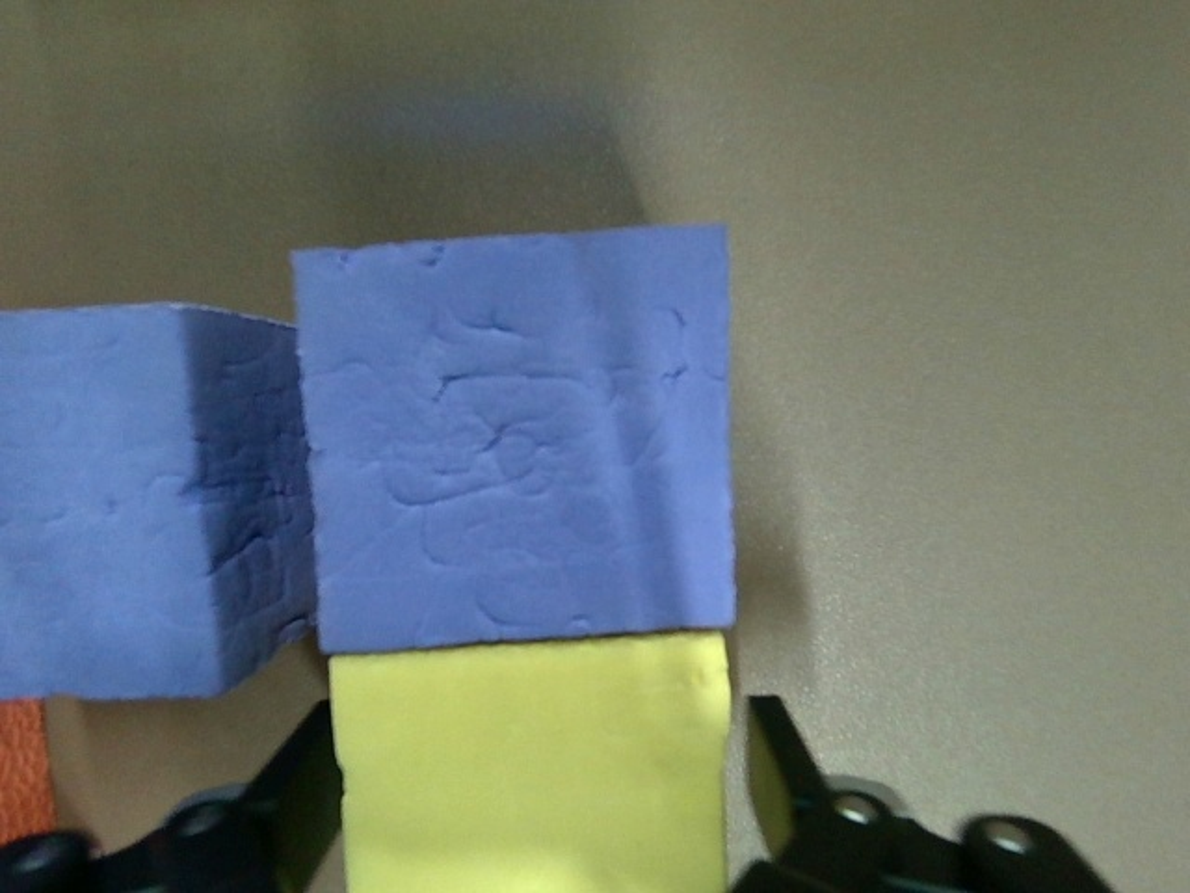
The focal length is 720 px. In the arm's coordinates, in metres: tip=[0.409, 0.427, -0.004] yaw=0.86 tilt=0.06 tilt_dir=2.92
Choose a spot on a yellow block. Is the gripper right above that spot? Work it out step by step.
Yellow block: pixel (525, 763)
Going straight down, the gripper lands at: (551, 711)
Error right in the image ≈ 0.001 m
Error up in the image ≈ 0.017 m (measured in the arm's xy plane; from this camera angle, the point appears below the landing spot)
Image right, in the arm's axes = (cos(yaw), sin(yaw)) = (cos(0.86), sin(0.86)) = (0.652, 0.758)
Image up, in the arm's axes = (-sin(yaw), cos(yaw)) = (-0.758, 0.652)
Move = error right * image right + error up * image up = 0.001 * (0.652, 0.758) + 0.017 * (-0.758, 0.652) = (-0.012, 0.012) m
Target = tip + move = (0.409, 0.427) + (-0.012, 0.012) = (0.397, 0.439) m
Distance to move = sqrt((-0.012)^2 + 0.012^2) = 0.017 m
Lined up (within 0.02 m)? 0.017 < 0.02, so yes
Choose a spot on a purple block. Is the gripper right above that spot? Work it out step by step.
Purple block: pixel (514, 438)
Going straight down, the gripper lands at: (551, 711)
Error right in the image ≈ 0.001 m
Error up in the image ≈ 0.065 m
Image right, in the arm's axes = (cos(yaw), sin(yaw)) = (cos(0.86), sin(0.86)) = (0.652, 0.758)
Image up, in the arm's axes = (-sin(yaw), cos(yaw)) = (-0.758, 0.652)
Move = error right * image right + error up * image up = 0.001 * (0.652, 0.758) + 0.065 * (-0.758, 0.652) = (-0.049, 0.043) m
Target = tip + move = (0.409, 0.427) + (-0.049, 0.043) = (0.360, 0.470) m
Distance to move = sqrt((-0.049)^2 + 0.043^2) = 0.065 m
Lined up (within 0.02 m)? 0.065 >= 0.02, so no
